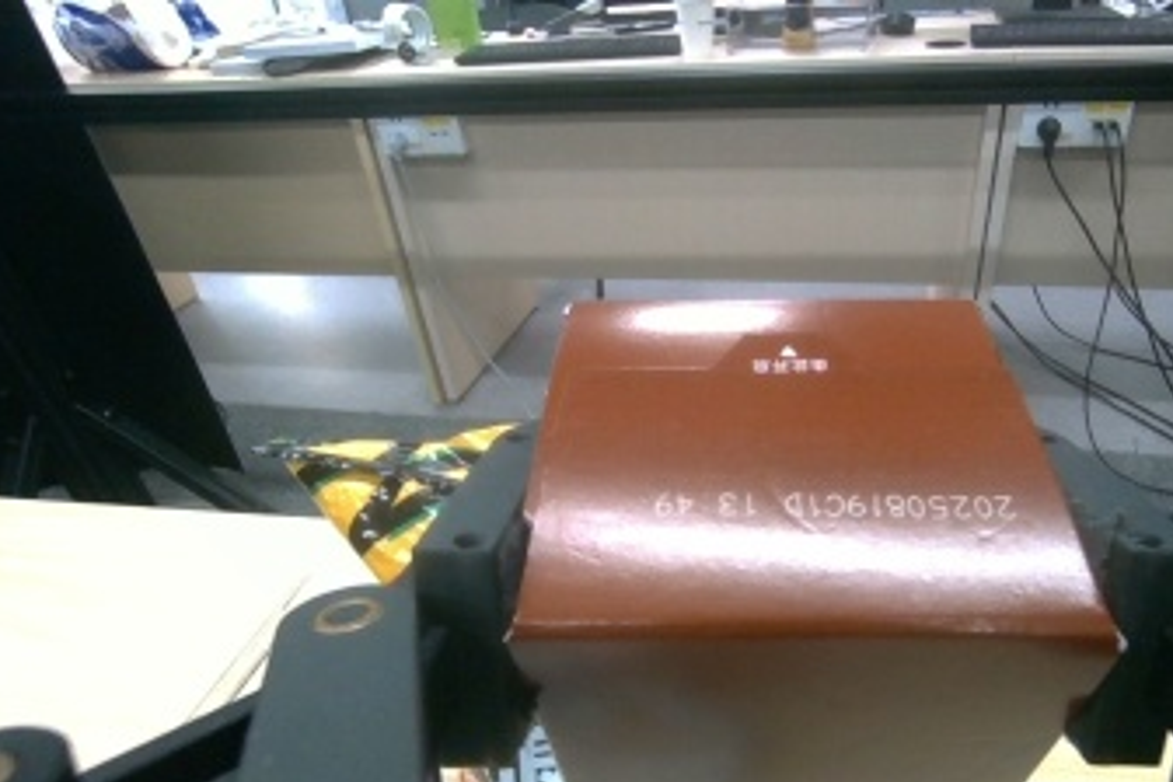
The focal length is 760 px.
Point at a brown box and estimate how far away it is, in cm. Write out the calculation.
Location: (815, 637)
Edge pixels: (528, 569), (1087, 569)
Span in pixels = 1087 - 528 = 559 px
True span ≈ 5.2 cm
Depth = focal length * true span / span in pixels = 760 * 5.2 / 559 = 7.1 cm
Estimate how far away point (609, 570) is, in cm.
7.0
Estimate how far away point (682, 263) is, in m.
1.520
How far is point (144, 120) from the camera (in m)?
1.038
